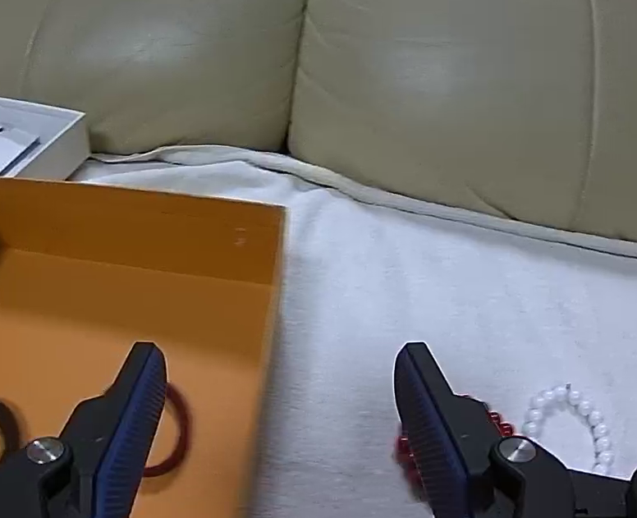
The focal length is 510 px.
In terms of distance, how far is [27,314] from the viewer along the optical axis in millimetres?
257

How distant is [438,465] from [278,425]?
6.37 inches

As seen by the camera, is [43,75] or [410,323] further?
[43,75]

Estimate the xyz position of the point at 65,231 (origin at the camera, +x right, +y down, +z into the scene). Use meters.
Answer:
(-0.151, -0.015, 0.275)

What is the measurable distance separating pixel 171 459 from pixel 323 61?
329 mm

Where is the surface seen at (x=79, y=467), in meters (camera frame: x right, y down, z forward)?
(-0.040, 0.036, 0.074)

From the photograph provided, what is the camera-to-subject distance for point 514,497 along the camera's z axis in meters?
0.07

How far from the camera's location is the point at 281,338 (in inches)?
11.02

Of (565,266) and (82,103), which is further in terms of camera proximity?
(82,103)

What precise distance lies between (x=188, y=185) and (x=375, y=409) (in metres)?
0.22

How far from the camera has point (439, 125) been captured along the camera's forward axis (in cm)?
38.2

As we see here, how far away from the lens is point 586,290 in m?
0.34

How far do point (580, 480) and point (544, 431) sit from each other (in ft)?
0.63

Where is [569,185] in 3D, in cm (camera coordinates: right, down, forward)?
(20.4, -5.6, 37.0)

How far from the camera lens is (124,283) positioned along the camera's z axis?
0.28 m

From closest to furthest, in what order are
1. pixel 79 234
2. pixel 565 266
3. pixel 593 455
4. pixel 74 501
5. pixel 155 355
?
pixel 74 501, pixel 155 355, pixel 593 455, pixel 79 234, pixel 565 266

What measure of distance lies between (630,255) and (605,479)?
37.8cm

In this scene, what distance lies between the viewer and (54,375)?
0.767 ft

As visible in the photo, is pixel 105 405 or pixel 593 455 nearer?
pixel 105 405

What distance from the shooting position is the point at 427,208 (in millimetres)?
391

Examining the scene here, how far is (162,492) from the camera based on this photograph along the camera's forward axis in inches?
8.03

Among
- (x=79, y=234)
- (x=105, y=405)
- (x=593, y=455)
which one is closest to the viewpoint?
(x=105, y=405)

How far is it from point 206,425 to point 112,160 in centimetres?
26.2
